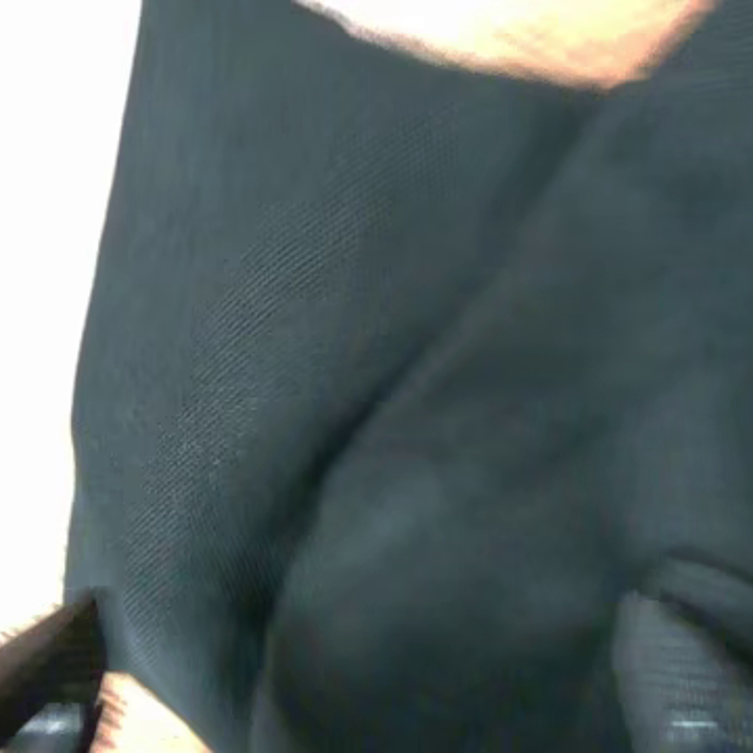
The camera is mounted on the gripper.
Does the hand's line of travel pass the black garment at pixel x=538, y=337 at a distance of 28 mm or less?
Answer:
no
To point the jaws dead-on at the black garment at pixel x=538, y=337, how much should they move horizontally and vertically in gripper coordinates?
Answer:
right: 1.0 in, up: 1.1 in
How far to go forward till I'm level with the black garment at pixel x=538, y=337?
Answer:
approximately 1.4 in
